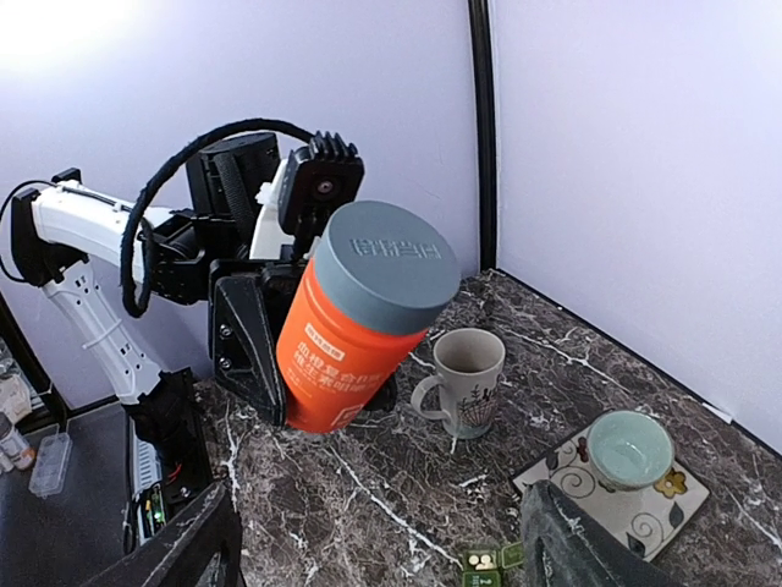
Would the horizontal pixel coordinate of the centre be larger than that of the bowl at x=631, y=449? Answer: no
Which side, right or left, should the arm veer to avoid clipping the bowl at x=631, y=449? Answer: left
